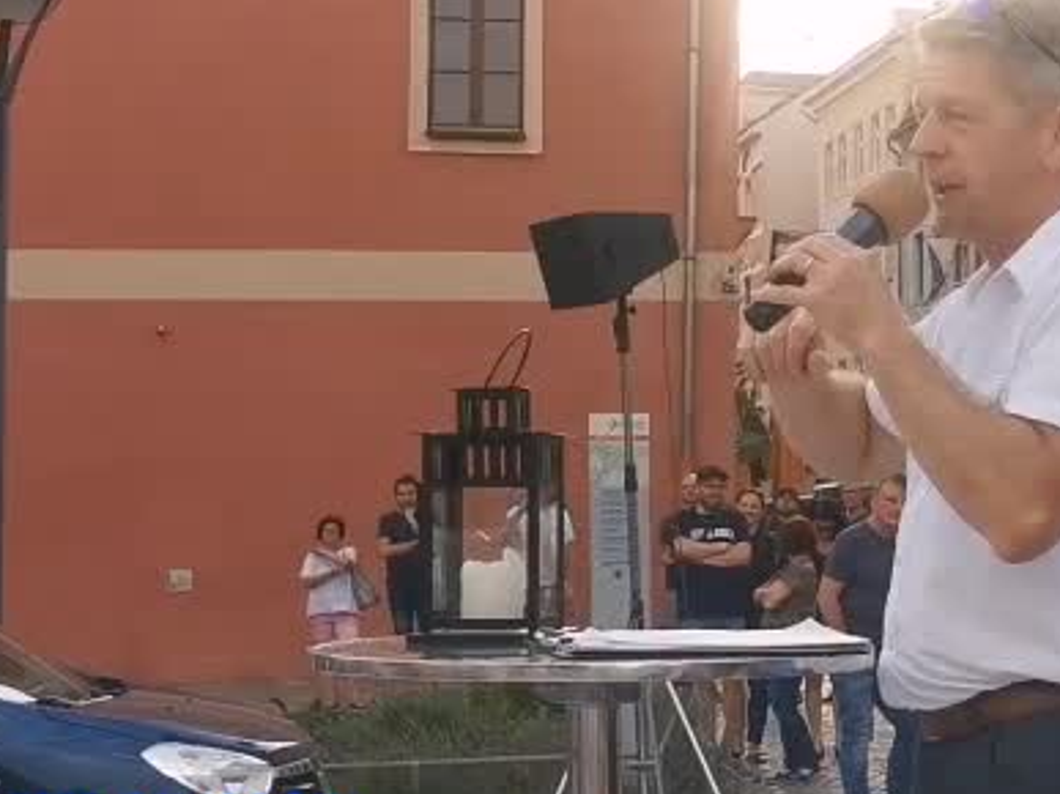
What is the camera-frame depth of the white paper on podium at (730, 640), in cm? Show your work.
Opposite edges: (550, 648), (861, 638)
Actual span across the view ≈ 37.5 cm
Span in the image = sqrt((861 - 550)^2 + (648 - 638)^2) = 311 px
Focal length ≈ 2130 px
Distance = focal length * actual span / span in the image = 2130 * 37.5 / 311 = 256.8 cm
